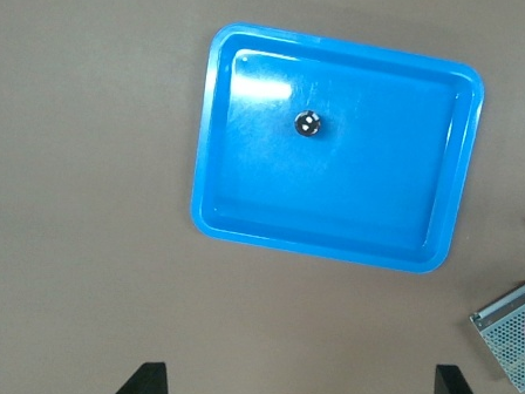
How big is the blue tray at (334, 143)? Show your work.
Real size ≈ 33.1 cm
Opposite edges: (201, 125), (465, 173)
Apparent size = sqrt((465 - 201)^2 + (173 - 125)^2) = 268 px
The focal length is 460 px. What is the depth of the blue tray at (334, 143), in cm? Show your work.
Depth = focal length * real size / apparent size = 460 * 33.1 / 268 = 56.8 cm
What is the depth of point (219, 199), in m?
0.600
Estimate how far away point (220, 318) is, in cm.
63.4
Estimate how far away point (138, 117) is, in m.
0.580
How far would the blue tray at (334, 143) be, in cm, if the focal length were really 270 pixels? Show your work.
Depth = focal length * real size / apparent size = 270 * 33.1 / 268 = 33.3 cm
